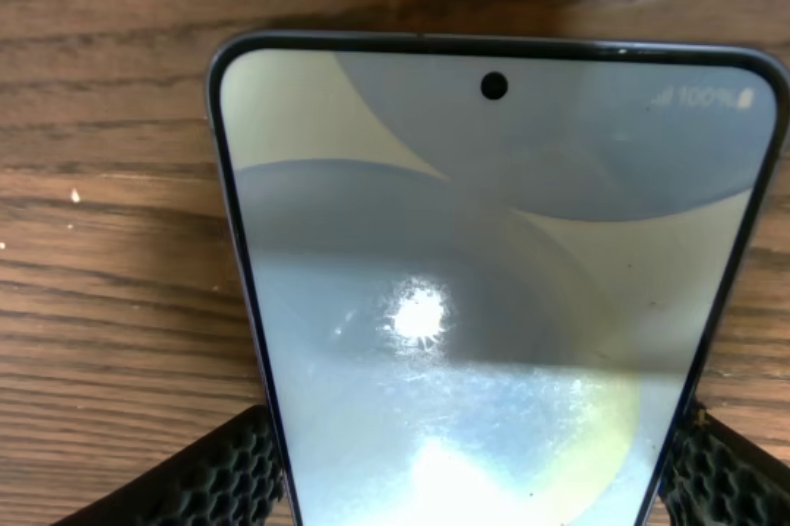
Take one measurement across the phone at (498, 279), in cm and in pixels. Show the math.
True size ≈ 8.0 cm
Endpoints: (242, 279), (733, 279)
Size in the image = 733 − 242 = 491 px
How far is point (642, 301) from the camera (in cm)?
7.7
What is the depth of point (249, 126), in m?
0.068
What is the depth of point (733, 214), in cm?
7.0
